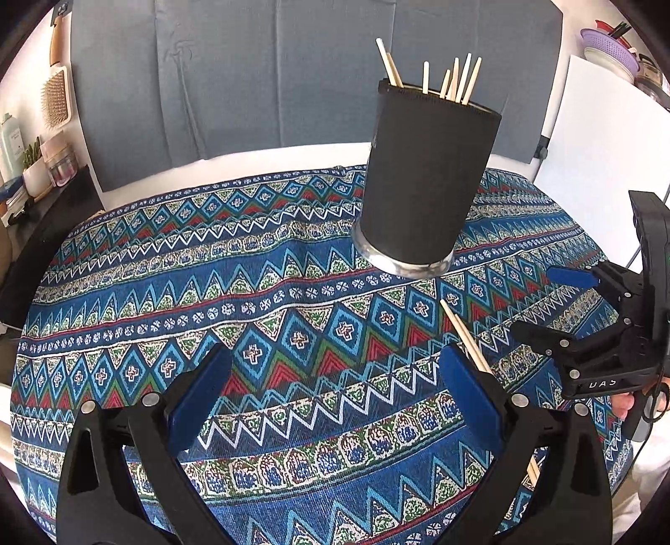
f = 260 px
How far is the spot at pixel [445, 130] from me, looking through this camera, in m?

It's 0.147 m away.

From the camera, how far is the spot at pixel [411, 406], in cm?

16.0 cm or so.

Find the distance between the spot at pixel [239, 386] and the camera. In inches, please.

It's about 6.3 in away.

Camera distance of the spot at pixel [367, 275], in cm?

It's roughly 24.2 cm from the lens.

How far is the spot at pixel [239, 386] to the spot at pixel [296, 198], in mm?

Close to 231 mm.

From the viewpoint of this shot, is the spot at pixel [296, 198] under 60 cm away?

yep

